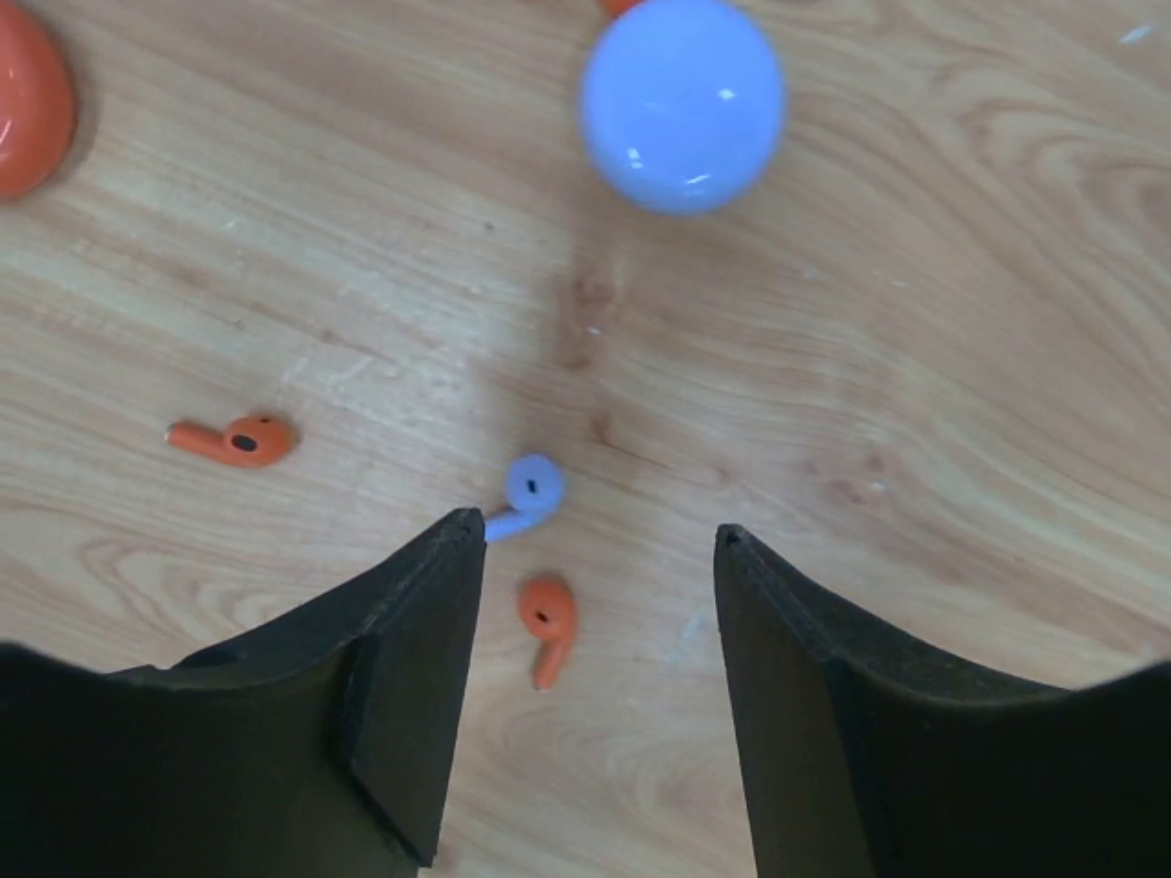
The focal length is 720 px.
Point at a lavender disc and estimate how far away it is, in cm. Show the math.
Pixel: (681, 101)
Endpoints: (580, 107), (784, 107)
Size in pixels = 784 − 580 = 204 px
Physical size ≈ 4.7 cm
Distance from the camera = focal length × physical size / size in pixels = 720 × 4.7 / 204 = 16.6 cm
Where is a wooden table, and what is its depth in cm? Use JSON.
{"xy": [952, 366], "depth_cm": 19.8}
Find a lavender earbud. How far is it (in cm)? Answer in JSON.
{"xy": [533, 487], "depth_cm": 19.7}
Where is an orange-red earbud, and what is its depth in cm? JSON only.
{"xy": [544, 621], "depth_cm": 19.8}
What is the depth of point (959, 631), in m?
0.213
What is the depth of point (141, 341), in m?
0.186
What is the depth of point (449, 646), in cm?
11.9
